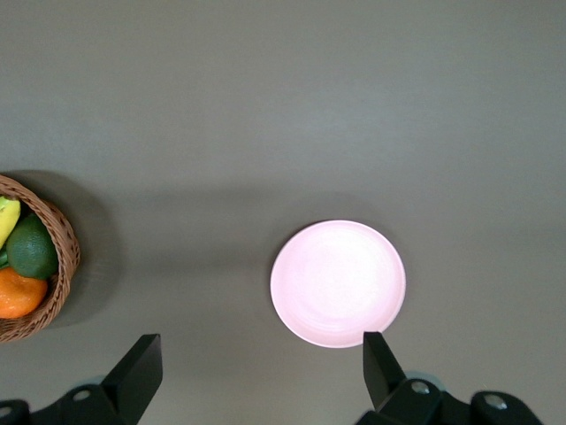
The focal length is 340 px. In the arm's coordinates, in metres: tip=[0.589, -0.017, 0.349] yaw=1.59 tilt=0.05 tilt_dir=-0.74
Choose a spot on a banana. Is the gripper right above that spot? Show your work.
Banana: at (11, 208)
Spot straight below the gripper: (283, 218)
Error right in the image ≈ -0.345 m
Error up in the image ≈ 0.030 m
Image right, in the arm's axes = (cos(yaw), sin(yaw)) = (cos(1.59), sin(1.59)) = (-0.019, 1.000)
Image up, in the arm's axes = (-sin(yaw), cos(yaw)) = (-1.000, -0.019)
Move = error right × image right + error up × image up = -0.345 × (-0.019, 1.000) + 0.030 × (-1.000, -0.019) = (-0.023, -0.346) m
Goal = tip + move = (0.589, -0.017) + (-0.023, -0.346) = (0.566, -0.363) m
Length of the move = √((-0.023)² + (-0.346)²) = 0.347 m
Lined up (within 0.02 m)? 0.347 ≥ 0.02, so no
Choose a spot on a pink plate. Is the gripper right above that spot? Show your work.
Pink plate: at (337, 274)
Spot straight below the gripper: (283, 218)
Error right in the image ≈ 0.080 m
Error up in the image ≈ -0.085 m
Image right, in the arm's axes = (cos(yaw), sin(yaw)) = (cos(1.59), sin(1.59)) = (-0.019, 1.000)
Image up, in the arm's axes = (-sin(yaw), cos(yaw)) = (-1.000, -0.019)
Move = error right × image right + error up × image up = 0.080 × (-0.019, 1.000) + (-0.085) × (-1.000, -0.019) = (0.083, 0.082) m
Goal = tip + move = (0.589, -0.017) + (0.083, 0.082) = (0.672, 0.065) m
Length of the move = √(0.083² + 0.082²) = 0.117 m
Lined up (within 0.02 m)? 0.117 ≥ 0.02, so no
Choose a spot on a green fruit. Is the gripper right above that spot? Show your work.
Green fruit: at (30, 248)
Spot straight below the gripper: (283, 218)
Error right in the image ≈ -0.334 m
Error up in the image ≈ -0.025 m
Image right, in the arm's axes = (cos(yaw), sin(yaw)) = (cos(1.59), sin(1.59)) = (-0.019, 1.000)
Image up, in the arm's axes = (-sin(yaw), cos(yaw)) = (-1.000, -0.019)
Move = error right × image right + error up × image up = -0.334 × (-0.019, 1.000) + (-0.025) × (-1.000, -0.019) = (0.031, -0.334) m
Goal = tip + move = (0.589, -0.017) + (0.031, -0.334) = (0.620, -0.351) m
Length of the move = √(0.031² + (-0.334)²) = 0.335 m
Lined up (within 0.02 m)? 0.335 ≥ 0.02, so no
